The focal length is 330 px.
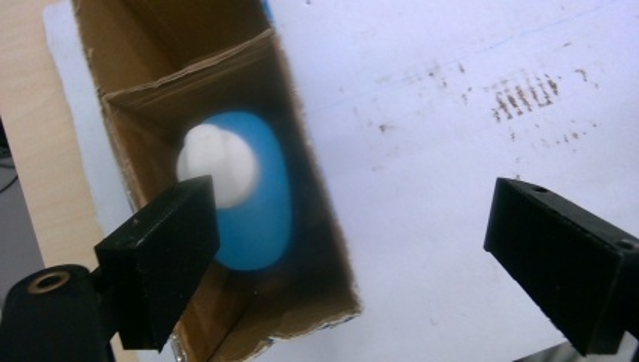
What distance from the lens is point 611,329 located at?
2.55 inches

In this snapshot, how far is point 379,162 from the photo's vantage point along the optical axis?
328 millimetres

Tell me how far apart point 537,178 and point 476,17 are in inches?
6.97

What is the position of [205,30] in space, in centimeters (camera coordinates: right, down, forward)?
(-10.6, -13.9, 30.1)

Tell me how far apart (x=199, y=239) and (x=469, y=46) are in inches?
13.64

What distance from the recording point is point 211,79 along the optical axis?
187 mm

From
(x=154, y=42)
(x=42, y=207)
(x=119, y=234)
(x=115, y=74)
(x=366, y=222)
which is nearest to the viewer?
(x=119, y=234)

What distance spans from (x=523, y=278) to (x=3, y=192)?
4.638 ft

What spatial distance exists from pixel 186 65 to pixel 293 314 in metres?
0.267

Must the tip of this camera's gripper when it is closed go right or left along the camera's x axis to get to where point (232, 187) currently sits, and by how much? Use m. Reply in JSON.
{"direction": "left", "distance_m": 0.045}

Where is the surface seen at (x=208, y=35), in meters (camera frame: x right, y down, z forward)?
(-0.105, -0.138, 0.309)

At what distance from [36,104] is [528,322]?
0.564 meters

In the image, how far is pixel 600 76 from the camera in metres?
0.332

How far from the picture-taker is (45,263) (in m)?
0.353

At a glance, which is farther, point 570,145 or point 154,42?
point 570,145

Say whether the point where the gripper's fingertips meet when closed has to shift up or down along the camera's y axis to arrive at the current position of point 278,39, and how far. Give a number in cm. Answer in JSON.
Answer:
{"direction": "up", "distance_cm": 8.1}

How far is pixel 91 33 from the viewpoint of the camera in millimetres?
180

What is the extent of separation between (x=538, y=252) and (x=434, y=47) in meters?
0.307

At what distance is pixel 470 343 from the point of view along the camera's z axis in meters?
0.314

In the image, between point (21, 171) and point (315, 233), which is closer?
point (315, 233)

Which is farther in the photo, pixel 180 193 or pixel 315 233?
pixel 315 233

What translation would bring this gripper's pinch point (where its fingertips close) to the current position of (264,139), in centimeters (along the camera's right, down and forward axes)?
(-3.6, -2.8, 4.5)

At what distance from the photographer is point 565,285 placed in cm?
7.2

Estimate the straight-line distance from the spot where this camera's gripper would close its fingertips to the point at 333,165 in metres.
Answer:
0.216

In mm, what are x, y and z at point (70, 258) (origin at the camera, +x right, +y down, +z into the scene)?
(-270, 83, 350)

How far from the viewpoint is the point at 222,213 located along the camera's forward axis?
0.482ft

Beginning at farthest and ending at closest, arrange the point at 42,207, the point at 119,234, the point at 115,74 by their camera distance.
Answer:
the point at 42,207, the point at 115,74, the point at 119,234
